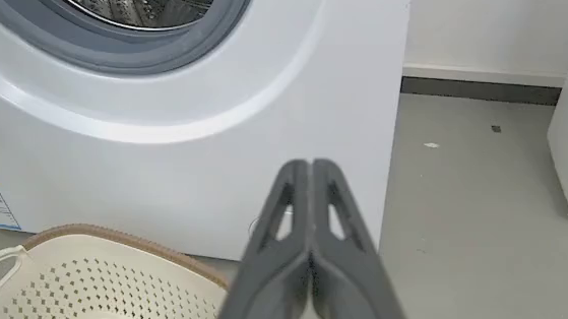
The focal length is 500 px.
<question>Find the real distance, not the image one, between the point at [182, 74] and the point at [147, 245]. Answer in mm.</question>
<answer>My estimate is 199 mm.</answer>
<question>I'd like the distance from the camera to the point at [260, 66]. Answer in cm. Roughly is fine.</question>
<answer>Approximately 50 cm.</answer>
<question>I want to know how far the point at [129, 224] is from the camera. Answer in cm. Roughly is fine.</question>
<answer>Its depth is about 69 cm.</answer>
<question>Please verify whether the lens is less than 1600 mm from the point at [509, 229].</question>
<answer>Yes.</answer>
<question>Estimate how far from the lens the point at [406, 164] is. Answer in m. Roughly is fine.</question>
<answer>That's 0.89 m.</answer>
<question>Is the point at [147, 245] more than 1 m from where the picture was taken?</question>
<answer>No.</answer>
